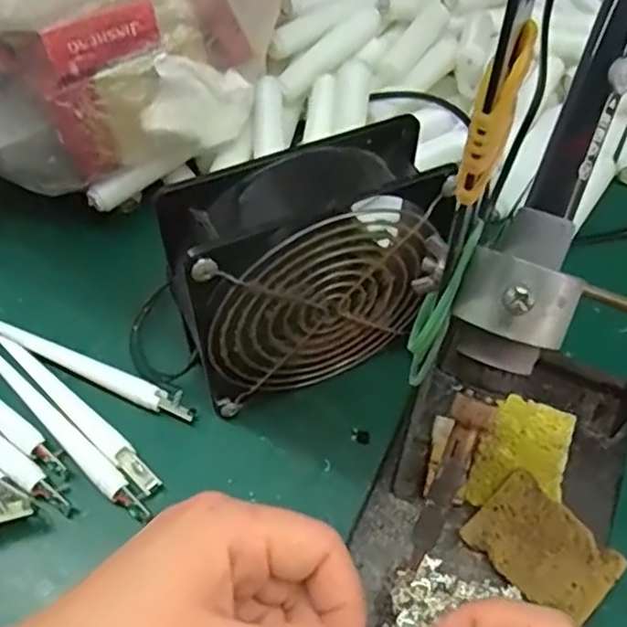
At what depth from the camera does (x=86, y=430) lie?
320mm

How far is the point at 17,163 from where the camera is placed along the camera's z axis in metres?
0.350

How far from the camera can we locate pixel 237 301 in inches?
10.23

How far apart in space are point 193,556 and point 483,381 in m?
0.098

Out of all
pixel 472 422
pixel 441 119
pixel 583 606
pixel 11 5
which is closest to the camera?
pixel 472 422

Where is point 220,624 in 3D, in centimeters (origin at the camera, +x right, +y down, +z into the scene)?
(-2.6, 8.6, 18.5)

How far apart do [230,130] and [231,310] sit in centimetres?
14.3

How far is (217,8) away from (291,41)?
0.079 m

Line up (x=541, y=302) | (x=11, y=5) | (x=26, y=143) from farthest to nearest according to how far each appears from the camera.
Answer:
1. (x=26, y=143)
2. (x=11, y=5)
3. (x=541, y=302)

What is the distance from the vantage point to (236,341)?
0.280 meters

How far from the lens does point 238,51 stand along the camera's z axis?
13.85 inches

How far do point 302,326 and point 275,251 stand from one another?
2.16 inches

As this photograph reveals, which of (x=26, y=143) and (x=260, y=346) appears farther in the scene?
(x=26, y=143)

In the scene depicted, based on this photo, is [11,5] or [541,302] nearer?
[541,302]

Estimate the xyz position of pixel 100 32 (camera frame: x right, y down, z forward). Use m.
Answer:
(-0.098, -0.130, 0.309)

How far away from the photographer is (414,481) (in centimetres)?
29.6

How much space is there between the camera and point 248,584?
21.2 centimetres

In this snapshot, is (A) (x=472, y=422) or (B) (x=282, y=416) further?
(B) (x=282, y=416)

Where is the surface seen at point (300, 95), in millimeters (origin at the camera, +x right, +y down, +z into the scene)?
(-8, -129, 394)

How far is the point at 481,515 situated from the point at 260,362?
0.115 metres

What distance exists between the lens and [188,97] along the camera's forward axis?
35.0 cm

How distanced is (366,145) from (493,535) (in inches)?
6.66

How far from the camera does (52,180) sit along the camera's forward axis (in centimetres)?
36.2
